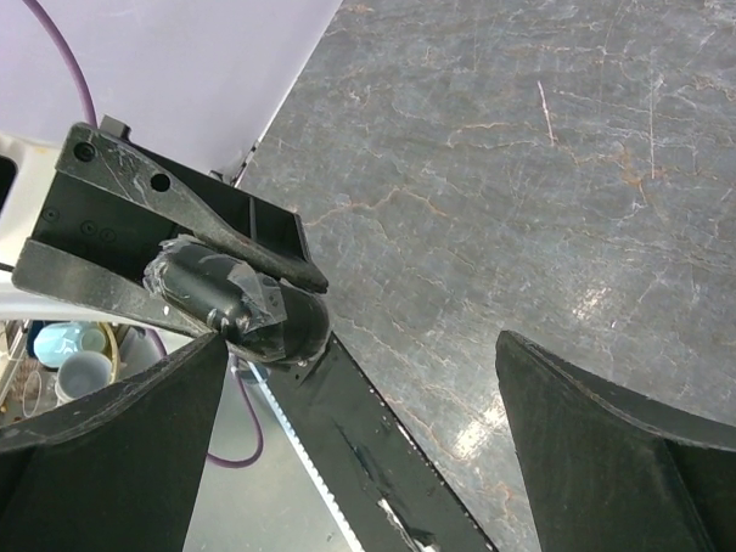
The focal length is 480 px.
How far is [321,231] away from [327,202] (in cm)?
3.8

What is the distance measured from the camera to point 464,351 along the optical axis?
44.0 cm

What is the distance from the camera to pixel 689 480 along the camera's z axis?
62mm

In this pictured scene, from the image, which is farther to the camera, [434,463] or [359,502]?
[359,502]

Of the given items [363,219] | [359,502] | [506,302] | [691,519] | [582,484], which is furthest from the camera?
[363,219]

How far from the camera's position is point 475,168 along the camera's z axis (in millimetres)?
469

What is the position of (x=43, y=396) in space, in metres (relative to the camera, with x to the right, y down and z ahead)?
(-0.729, 0.272, 1.053)

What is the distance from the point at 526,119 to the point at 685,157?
139mm

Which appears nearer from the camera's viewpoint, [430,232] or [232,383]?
[430,232]

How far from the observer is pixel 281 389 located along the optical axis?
1.902 feet

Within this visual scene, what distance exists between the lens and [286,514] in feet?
1.761

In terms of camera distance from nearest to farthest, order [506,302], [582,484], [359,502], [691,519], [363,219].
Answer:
[691,519], [582,484], [506,302], [359,502], [363,219]

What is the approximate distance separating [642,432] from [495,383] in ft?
1.168

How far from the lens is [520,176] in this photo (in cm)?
43.7

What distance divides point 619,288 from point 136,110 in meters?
0.641

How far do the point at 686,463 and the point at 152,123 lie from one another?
0.753m

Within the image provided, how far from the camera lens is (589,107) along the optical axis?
0.408m

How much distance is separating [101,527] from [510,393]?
0.336ft

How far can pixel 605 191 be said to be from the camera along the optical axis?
0.387 meters

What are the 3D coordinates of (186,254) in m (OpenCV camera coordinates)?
(-0.062, -0.007, 0.163)

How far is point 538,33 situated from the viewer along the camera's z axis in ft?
1.485

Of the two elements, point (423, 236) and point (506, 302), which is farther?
point (423, 236)

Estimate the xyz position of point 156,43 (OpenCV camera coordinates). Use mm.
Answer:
(-278, -307, 619)
